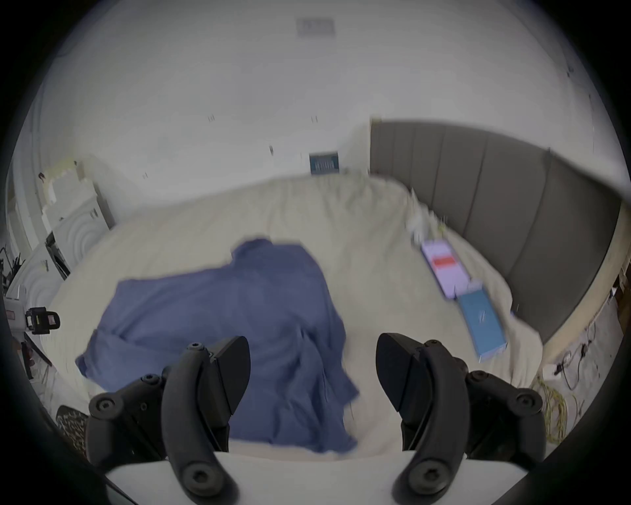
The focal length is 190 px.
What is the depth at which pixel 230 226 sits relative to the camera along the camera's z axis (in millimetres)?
743

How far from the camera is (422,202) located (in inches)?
24.25

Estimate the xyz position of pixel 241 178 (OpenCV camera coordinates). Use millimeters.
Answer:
(-474, -477, 1076)

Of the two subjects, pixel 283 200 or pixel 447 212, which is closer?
pixel 447 212

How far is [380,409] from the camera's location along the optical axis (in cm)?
22.4

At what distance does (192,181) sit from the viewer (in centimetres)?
102.6

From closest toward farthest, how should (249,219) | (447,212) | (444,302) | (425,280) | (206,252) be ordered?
1. (444,302)
2. (425,280)
3. (447,212)
4. (206,252)
5. (249,219)

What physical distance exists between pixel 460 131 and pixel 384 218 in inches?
17.23

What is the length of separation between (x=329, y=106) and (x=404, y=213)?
786mm

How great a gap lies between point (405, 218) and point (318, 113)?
803 mm

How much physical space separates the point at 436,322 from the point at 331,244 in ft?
1.20

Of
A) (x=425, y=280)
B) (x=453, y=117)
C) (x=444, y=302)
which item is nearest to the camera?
(x=444, y=302)

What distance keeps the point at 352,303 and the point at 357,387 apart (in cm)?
18.2

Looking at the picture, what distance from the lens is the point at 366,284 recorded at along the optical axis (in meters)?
0.43

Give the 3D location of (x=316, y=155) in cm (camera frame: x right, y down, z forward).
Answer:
(0.7, -60.1, 105.1)

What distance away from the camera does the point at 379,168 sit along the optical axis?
0.97 meters

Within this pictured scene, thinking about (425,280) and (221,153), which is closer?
(425,280)

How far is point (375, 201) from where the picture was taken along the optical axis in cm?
77.9

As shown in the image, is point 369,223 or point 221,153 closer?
point 369,223

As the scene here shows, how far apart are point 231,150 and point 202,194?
1.208 ft

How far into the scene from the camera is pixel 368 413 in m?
0.22

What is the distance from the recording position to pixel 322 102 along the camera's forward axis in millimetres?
861

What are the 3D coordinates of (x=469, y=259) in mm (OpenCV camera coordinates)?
(419, 18, 397)
